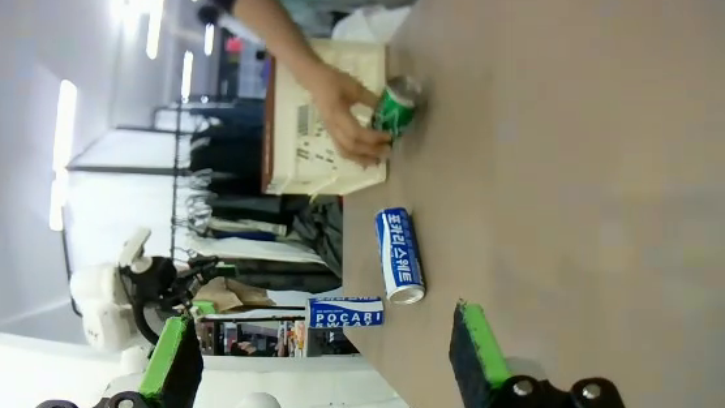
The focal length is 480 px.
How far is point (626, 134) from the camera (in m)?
0.26
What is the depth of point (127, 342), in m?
0.79
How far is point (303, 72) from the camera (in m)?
0.71
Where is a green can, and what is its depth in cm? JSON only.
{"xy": [402, 97], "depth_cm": 63.3}
